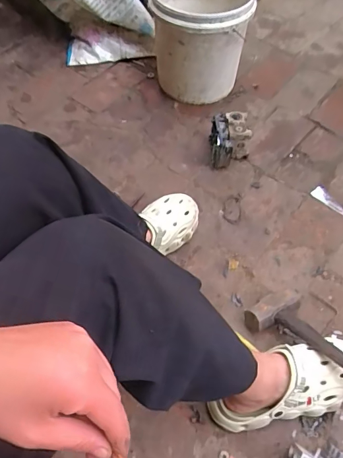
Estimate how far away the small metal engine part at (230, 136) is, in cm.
96.2
